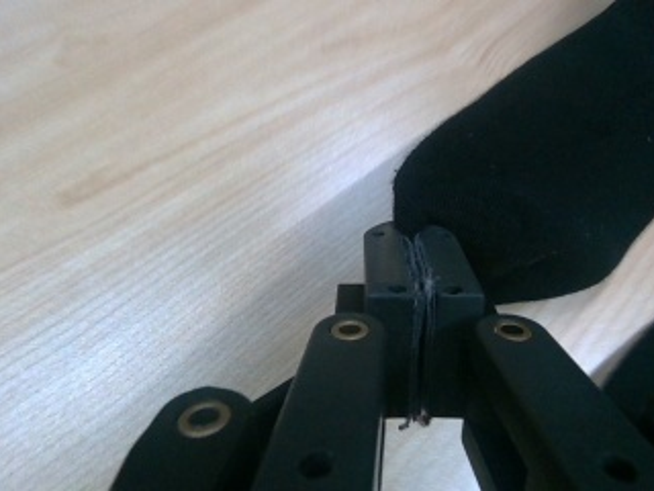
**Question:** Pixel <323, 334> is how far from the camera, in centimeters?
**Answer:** 7.2

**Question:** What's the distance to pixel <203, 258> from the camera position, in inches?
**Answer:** 5.9

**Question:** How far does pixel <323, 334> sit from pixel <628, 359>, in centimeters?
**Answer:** 12.8

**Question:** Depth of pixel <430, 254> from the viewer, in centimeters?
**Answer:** 9.3

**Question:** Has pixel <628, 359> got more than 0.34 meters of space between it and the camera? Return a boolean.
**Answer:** false

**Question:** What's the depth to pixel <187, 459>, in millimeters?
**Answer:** 53

